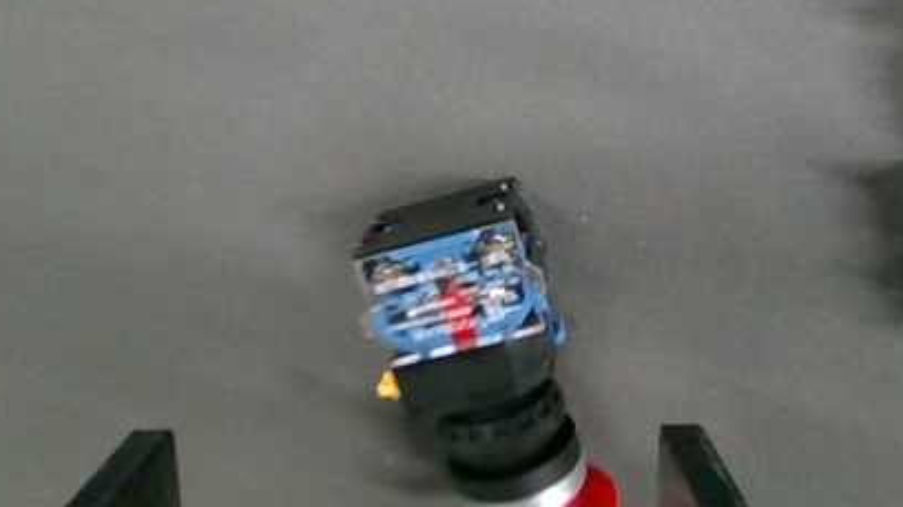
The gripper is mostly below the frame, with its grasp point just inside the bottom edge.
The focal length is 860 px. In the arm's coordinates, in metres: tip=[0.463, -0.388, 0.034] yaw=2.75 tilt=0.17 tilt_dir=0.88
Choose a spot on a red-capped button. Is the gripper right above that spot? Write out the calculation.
Red-capped button: at (474, 364)
Spot straight below the gripper: (428, 449)
Gap right in the picture ≈ 0.011 m
Gap up in the picture ≈ 0.022 m
Picture right, in the arm's axes = (cos(yaw), sin(yaw)) = (cos(2.75), sin(2.75)) = (-0.924, 0.382)
Picture up, in the arm's axes = (-sin(yaw), cos(yaw)) = (-0.382, -0.924)
Move = gap right × picture right + gap up × picture up = 0.011 × (-0.924, 0.382) + 0.022 × (-0.382, -0.924) = (-0.019, -0.016) m
New position = tip + move = (0.463, -0.388) + (-0.019, -0.016) = (0.444, -0.404) m
Distance to move = √((-0.019)² + (-0.016)²) = 0.025 m
Lined up (within 0.02 m)? 0.025 ≥ 0.02, so no
